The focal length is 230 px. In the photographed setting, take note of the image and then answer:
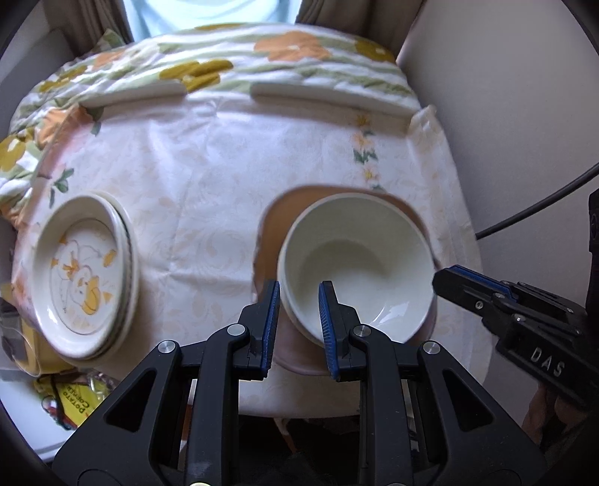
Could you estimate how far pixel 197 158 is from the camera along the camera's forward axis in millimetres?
256

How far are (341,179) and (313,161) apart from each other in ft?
0.136

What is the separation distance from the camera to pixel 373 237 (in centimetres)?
17.2

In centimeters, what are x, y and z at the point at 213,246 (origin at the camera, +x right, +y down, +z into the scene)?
(-8.7, 1.7, 21.9)

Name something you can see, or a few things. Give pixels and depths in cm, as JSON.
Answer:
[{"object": "flowered quilt", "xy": [232, 64], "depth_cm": 62.2}]

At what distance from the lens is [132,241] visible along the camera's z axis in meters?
0.175

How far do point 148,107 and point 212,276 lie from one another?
0.992ft

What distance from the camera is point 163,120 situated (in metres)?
0.272

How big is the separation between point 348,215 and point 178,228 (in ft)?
0.568

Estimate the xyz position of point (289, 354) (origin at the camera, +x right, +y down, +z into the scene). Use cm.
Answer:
(-0.7, 8.4, 13.8)

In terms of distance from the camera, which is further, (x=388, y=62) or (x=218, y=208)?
(x=388, y=62)

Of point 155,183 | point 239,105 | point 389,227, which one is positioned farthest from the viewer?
point 239,105

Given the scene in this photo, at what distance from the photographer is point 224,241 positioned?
22.3cm

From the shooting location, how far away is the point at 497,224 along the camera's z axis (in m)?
0.353

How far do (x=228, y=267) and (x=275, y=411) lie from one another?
0.150m

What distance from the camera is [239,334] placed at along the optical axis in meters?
0.076

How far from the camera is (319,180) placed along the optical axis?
267mm

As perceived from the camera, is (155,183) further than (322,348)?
Yes
